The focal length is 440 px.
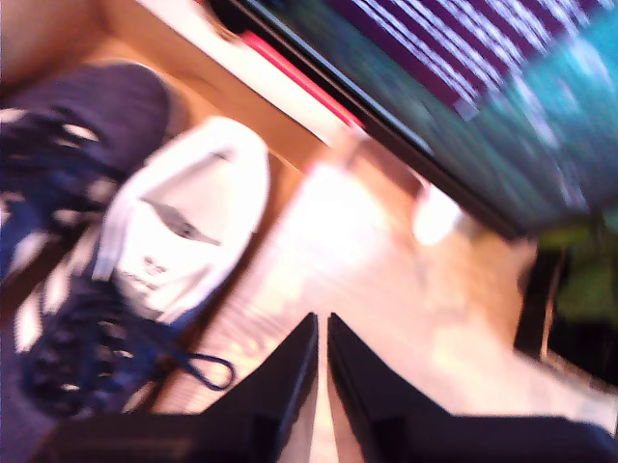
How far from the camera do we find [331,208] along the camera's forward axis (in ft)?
1.30

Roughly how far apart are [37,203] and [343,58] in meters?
0.19

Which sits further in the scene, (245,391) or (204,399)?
(204,399)

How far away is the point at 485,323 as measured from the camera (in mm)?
424

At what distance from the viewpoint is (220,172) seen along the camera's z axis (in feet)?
0.92

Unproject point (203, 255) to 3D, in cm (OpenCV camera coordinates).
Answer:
(-6.6, 1.4, 26.0)

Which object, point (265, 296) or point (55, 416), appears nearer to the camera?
point (55, 416)

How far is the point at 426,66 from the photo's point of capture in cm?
23.0

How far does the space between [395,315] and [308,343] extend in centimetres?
29.9

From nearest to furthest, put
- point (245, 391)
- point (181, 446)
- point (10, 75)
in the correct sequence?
point (181, 446), point (245, 391), point (10, 75)

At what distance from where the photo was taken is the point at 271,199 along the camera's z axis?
36.4 centimetres

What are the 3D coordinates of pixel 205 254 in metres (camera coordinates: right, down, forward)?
(-0.065, 0.014, 0.261)

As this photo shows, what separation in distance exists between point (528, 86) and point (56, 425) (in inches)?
11.89

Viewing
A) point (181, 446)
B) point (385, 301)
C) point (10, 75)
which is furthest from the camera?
point (385, 301)

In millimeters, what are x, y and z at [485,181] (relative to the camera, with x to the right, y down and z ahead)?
(107, -31, 278)

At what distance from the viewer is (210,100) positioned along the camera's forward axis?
337 mm

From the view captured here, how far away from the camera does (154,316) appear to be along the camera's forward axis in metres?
0.24

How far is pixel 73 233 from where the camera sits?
10.86 inches

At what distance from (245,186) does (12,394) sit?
0.573 ft

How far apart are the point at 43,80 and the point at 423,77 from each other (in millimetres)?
275

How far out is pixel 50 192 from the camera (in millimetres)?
255

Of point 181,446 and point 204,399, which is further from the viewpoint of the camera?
point 204,399

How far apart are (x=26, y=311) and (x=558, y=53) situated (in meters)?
0.32
